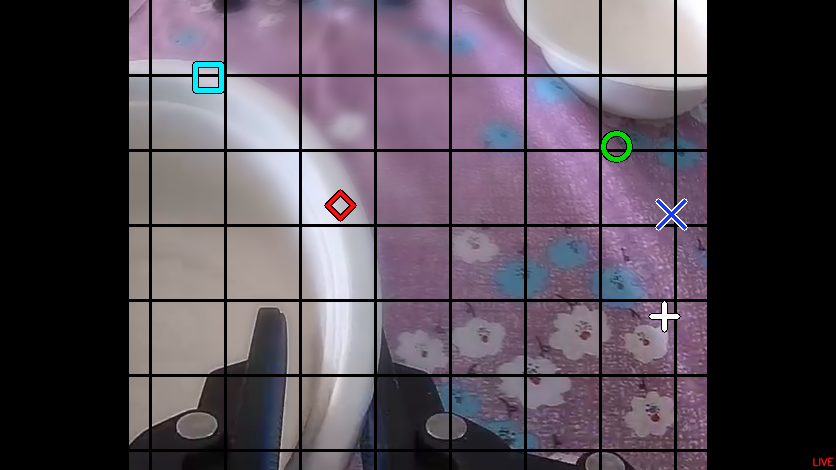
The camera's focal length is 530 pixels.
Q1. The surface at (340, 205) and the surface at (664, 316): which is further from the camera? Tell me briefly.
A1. It would be the surface at (664, 316).

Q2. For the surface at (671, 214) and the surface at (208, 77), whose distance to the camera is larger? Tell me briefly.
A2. The surface at (671, 214) is the farther one.

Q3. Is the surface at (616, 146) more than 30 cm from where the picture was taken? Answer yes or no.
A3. No

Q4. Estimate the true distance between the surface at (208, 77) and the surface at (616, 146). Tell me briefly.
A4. Close to 19.2 cm.

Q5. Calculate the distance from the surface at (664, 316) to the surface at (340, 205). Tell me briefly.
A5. Around 15.8 cm, point to point.

